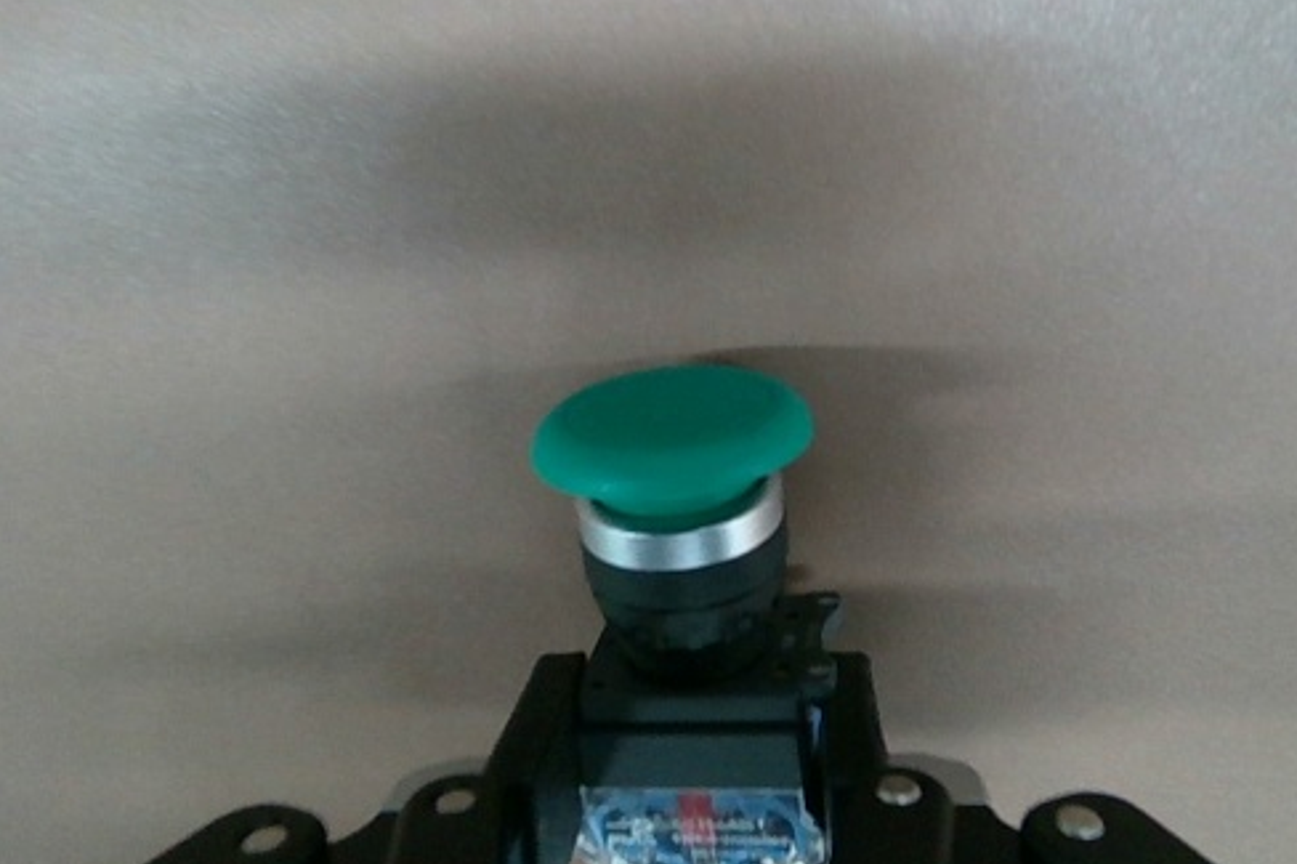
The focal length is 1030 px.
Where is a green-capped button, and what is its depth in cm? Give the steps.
Location: (671, 442)
Opposite edges: (536, 465), (812, 430)
Apparent span = √((812 − 536)² + (465 − 430)²) = 278 px
Actual span ≈ 3.8 cm
Depth = focal length × actual span ÷ apparent span = 1030 × 3.8 ÷ 278 = 14.1 cm
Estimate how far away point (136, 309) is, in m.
0.17
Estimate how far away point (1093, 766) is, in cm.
17.5
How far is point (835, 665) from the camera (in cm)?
14.6
